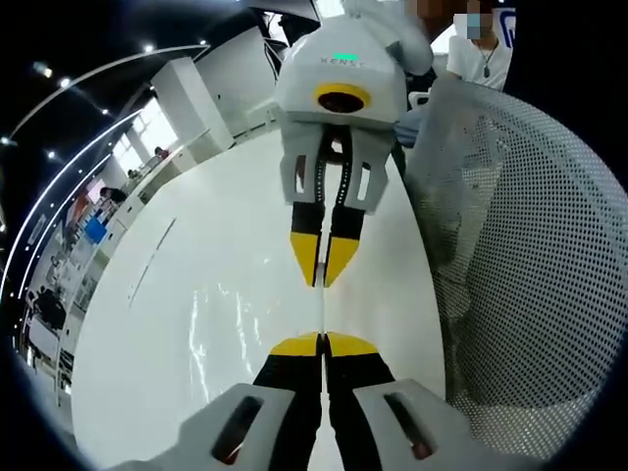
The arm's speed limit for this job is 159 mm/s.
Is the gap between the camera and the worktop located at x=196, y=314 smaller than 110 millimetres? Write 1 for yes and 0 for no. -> 0
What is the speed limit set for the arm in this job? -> The arm's speed limit is 159 mm/s.
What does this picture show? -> A fisheye view of two grippers facing each other tip to tip over a glossy table, in a room with ceiling lights and people in the background.
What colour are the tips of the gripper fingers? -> The tips of the gripper fingers are yellow.
